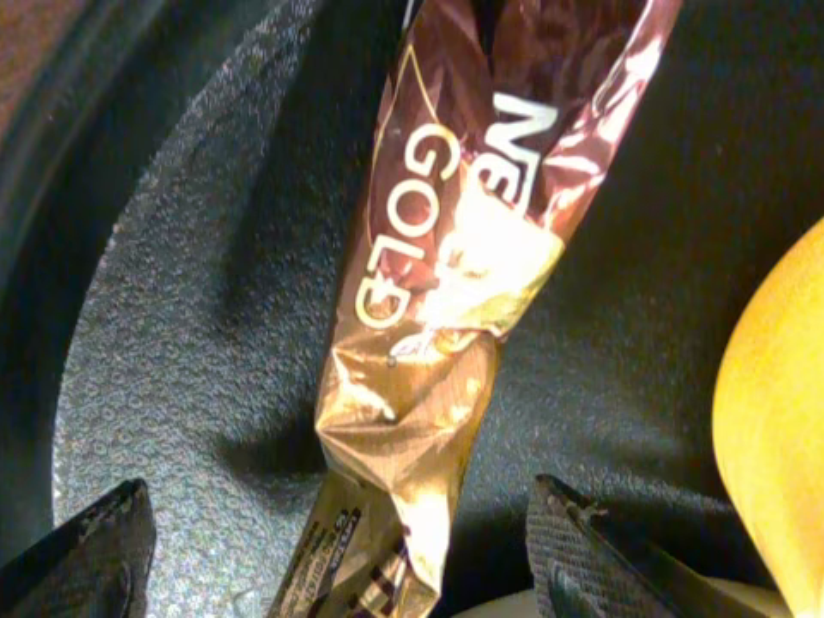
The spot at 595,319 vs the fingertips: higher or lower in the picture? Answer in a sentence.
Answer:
The spot at 595,319 is higher in the picture.
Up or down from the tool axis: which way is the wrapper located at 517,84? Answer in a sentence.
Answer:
To aim directly at the wrapper located at 517,84, the end effector must shift, in its own frame, up.
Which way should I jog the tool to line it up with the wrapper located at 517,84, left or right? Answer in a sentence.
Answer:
Measured against the claw, the wrapper located at 517,84 lies right.
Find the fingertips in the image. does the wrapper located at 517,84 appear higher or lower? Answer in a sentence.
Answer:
The wrapper located at 517,84 is higher in the image.
